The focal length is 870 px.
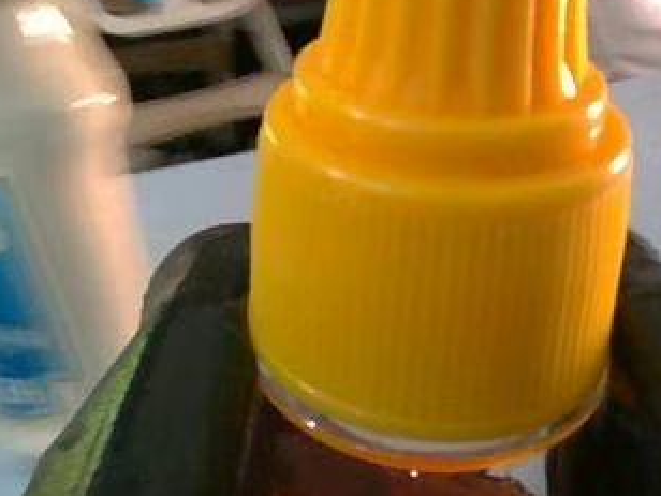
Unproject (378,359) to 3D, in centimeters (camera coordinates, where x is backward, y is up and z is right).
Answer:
(-6.1, -0.8, 0.3)

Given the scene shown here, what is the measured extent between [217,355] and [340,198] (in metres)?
0.016

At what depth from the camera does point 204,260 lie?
7.8 centimetres

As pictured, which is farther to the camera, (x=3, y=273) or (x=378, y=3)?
(x=3, y=273)

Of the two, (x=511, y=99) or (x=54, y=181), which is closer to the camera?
(x=511, y=99)

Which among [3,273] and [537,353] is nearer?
[537,353]

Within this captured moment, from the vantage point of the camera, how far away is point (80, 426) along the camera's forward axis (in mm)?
64

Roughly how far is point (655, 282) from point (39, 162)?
0.485 feet

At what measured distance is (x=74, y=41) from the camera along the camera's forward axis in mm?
193

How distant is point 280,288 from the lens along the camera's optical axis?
65mm

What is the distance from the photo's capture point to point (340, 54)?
0.198 ft

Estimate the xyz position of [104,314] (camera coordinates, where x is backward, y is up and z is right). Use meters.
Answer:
(-0.211, -0.015, -0.054)

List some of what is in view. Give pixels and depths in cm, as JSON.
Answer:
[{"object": "ribbed yellow cap", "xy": [443, 147], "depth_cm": 5.7}]

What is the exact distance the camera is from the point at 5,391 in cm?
21.1

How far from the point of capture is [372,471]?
0.068 m

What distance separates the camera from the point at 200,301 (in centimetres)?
7.2

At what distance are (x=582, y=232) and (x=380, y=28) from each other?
2.0cm
